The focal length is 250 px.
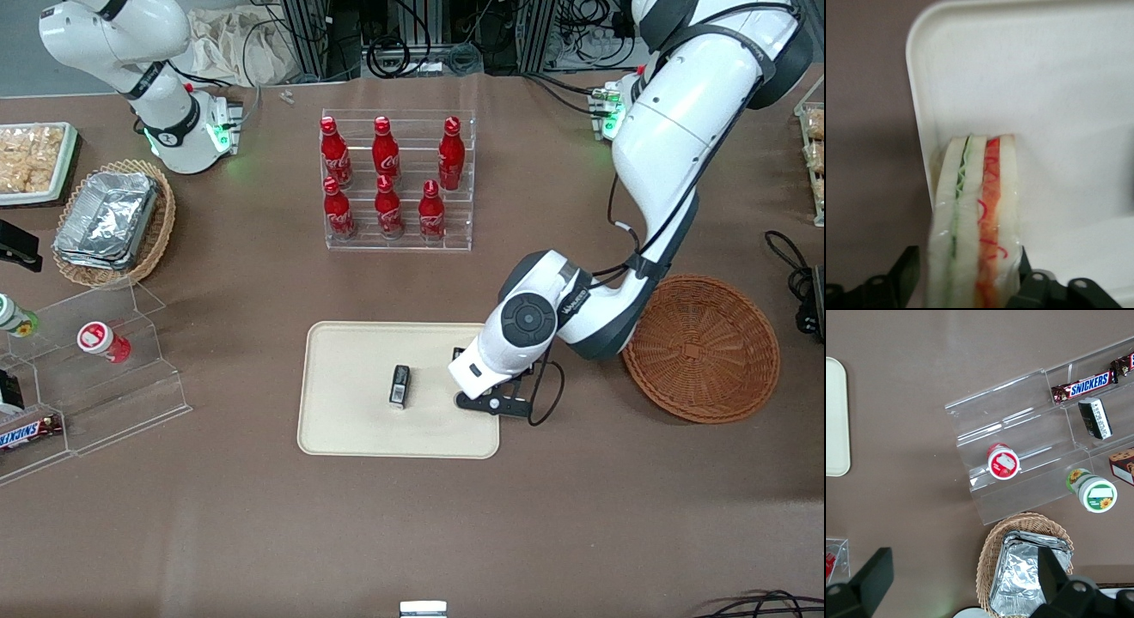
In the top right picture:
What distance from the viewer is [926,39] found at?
17.8 cm

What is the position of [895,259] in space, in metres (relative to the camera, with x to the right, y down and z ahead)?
(-0.070, 0.088, 0.211)

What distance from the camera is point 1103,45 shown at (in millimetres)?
181

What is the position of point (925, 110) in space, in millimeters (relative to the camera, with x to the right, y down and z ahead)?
(-40, -32, 187)

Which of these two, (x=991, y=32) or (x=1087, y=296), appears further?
(x=991, y=32)

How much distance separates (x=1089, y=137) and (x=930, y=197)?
0.135 metres

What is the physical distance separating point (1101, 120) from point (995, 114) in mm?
85

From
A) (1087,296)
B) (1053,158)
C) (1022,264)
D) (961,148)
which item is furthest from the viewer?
(1053,158)

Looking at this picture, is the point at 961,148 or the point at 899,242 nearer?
the point at 961,148

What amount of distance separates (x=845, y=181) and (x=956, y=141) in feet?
0.302

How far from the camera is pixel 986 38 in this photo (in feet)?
0.587

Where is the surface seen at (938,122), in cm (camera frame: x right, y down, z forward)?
(-3.1, -2.4, 18.9)

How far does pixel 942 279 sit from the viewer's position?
11.7 cm

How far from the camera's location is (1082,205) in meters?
0.205

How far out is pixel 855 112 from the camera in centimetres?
18.9

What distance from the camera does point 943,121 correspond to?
0.189m

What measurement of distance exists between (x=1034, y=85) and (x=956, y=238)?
0.405 feet

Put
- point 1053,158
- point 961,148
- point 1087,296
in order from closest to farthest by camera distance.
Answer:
point 1087,296 → point 961,148 → point 1053,158

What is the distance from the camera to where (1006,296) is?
111 mm

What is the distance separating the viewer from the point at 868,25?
7.00 inches

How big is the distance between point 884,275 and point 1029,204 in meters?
0.122

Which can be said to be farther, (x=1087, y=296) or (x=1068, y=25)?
(x=1068, y=25)

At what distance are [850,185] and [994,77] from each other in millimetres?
137
